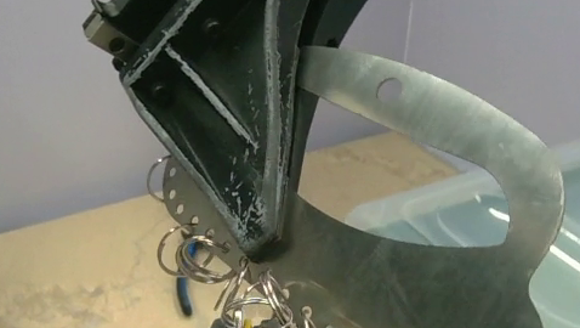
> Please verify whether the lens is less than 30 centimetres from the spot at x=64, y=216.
no
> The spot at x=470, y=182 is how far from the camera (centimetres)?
36.5
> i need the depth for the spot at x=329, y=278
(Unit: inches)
6.2
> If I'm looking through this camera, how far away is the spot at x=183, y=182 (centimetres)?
19.7
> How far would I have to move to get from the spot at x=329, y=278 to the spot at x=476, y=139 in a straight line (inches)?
2.2
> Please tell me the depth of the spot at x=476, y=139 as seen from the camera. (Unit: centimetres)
14.3
